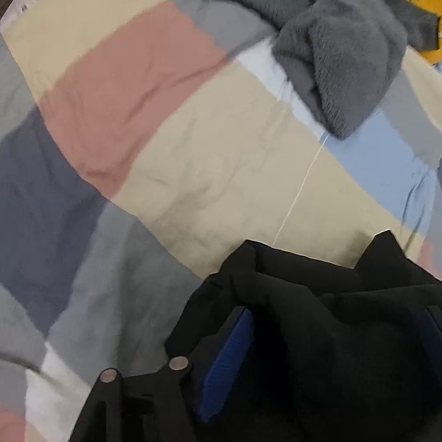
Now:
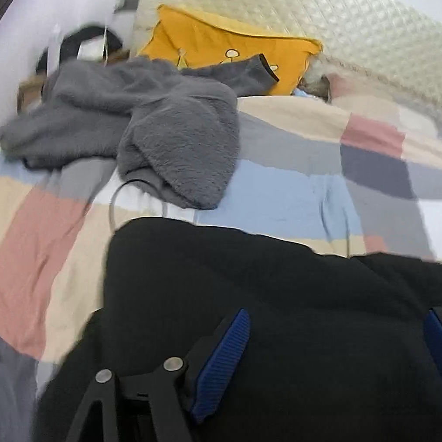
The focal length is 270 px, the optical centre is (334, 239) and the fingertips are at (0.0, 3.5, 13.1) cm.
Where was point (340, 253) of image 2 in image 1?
[401, 242]
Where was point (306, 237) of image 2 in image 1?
[389, 209]
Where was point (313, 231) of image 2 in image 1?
[396, 207]
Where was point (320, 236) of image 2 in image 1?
[398, 215]
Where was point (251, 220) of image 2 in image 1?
[361, 170]
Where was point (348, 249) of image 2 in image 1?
[408, 242]
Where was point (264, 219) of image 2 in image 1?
[370, 174]
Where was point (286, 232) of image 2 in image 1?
[379, 198]
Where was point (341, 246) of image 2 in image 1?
[405, 236]
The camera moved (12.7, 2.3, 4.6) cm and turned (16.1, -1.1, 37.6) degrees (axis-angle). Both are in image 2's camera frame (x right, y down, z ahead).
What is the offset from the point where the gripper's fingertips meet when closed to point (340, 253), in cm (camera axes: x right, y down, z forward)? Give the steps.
In image 1: (401, 242)
Lens distortion: small
Corrected for the turn = (401, 242) rotated by (-16.1, 1.1, -37.6) degrees = (420, 269)
Shift in x = 420 - 340 = 80 px
Pixels from centre = 420 - 334 = 86 px
Depth = (focal length × move right - pixels from centre × move ahead) / shift = (270 × 12.7 - 86 × 4.6) / 80 = (3429 - 395.6) / 80 = 3033.4 / 80 = 37.9 cm
Right of the camera = (x - centre x) × depth / focal length = (340 - 334) × 37.9 / 270 = 0.8 cm
Down from the camera = (y - centre y) × depth / focal length = (253 - 239) × 37.9 / 270 = 2.0 cm
Offset = (right, down, depth) - fingertips = (0.8, 2.0, 37.9) - (0.0, 3.5, 13.1) = (0.8, -1.5, 24.8) cm
If I closed now, would that point be between the fingertips? no
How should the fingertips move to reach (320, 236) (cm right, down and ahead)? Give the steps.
In image 1: (398, 215)
Lens distortion: small
Corrected for the turn = (398, 215) rotated by (-16.1, 1.1, -37.6) degrees = (399, 250)
Shift in x = 399 - 320 = 79 px
Pixels from centre = 399 - 334 = 65 px
Depth = (focal length × move right - pixels from centre × move ahead) / shift = (270 × 12.7 - 65 × 4.6) / 79 = (3429 - 299) / 79 = 3130 / 79 = 39.6 cm
Right of the camera ≈ -2.2 cm
Down from the camera ≈ -0.4 cm
Offset = (right, down, depth) - fingertips = (-2.2, -0.4, 39.6) - (0.0, 3.5, 13.1) = (-2.2, -3.9, 26.5) cm
If I closed now, would that point be between the fingertips? no
